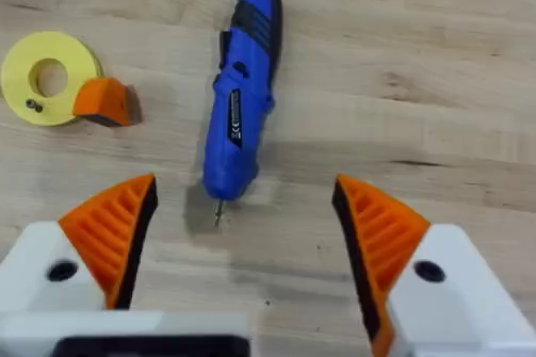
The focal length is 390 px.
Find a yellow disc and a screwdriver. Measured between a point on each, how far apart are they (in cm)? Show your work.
Yellow disc: pixel (42, 47), depth ≈ 36.2 cm
Screwdriver: pixel (253, 37), depth ≈ 34.2 cm
Gap across the image ≈ 19.5 cm
Depth gap = 36.2 - 34.2 = 2.0 cm
Total distance = √(gap across the image² + depth gap²) = √(19.5² + 2.0²) = 19.6 cm
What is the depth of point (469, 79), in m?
0.381
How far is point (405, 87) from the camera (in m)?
0.380
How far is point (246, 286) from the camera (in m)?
0.374
